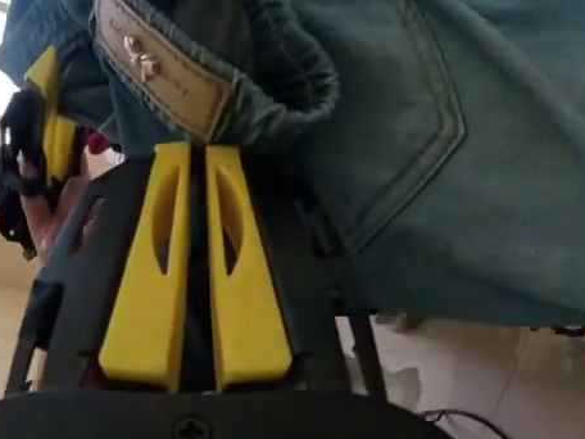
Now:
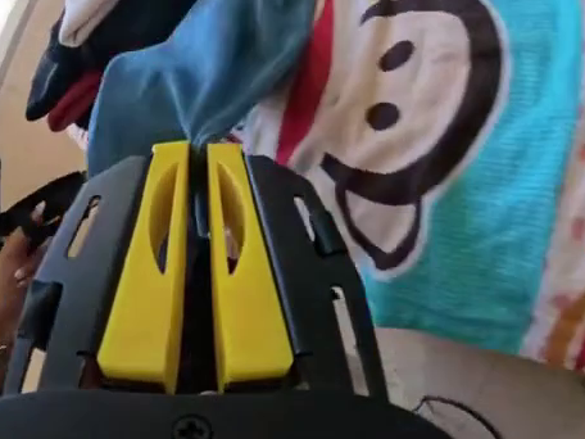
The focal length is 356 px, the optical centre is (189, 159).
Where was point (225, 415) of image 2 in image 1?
on the gripper
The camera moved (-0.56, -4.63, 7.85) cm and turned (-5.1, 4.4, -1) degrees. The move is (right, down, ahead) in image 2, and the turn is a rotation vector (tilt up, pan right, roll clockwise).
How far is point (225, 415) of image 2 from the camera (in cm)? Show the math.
In image 1: it moves with the camera, so can't triangulate
Estimated depth ≈ 4.6 cm
